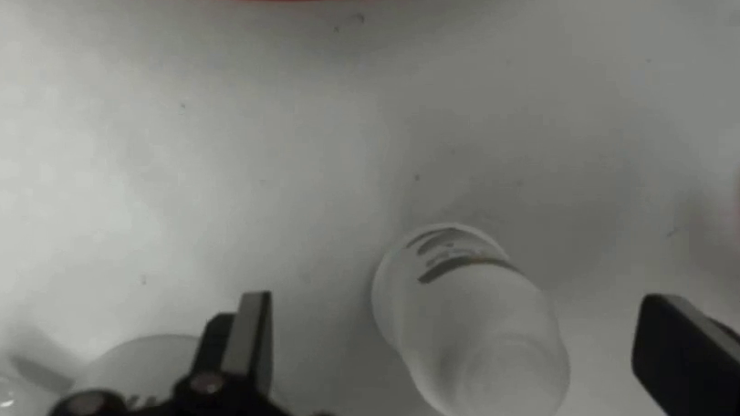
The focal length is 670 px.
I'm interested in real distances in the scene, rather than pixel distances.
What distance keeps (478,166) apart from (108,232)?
12.2 cm

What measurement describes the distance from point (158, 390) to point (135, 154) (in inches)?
2.98

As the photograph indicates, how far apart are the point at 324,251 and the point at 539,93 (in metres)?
0.084

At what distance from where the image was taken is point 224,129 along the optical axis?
21.2 centimetres

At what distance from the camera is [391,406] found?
0.227 m

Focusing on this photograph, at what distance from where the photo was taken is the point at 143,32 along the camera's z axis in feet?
0.671

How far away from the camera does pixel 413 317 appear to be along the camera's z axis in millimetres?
168

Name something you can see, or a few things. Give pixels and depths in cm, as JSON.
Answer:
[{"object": "shaker", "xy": [469, 329], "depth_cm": 15.0}]

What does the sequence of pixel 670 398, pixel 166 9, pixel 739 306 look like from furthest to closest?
pixel 739 306 → pixel 166 9 → pixel 670 398

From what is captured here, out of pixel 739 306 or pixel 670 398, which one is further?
pixel 739 306

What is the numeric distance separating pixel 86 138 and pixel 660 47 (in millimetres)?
179

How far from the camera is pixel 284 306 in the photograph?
0.222m

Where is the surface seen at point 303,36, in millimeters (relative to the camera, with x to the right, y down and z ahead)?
(-21, -52, 206)

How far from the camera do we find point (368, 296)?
0.220m

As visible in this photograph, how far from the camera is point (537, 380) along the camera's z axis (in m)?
0.147

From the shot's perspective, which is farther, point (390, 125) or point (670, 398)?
point (390, 125)

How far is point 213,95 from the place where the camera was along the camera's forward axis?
210mm

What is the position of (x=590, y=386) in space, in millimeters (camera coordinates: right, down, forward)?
(75, 61, 231)
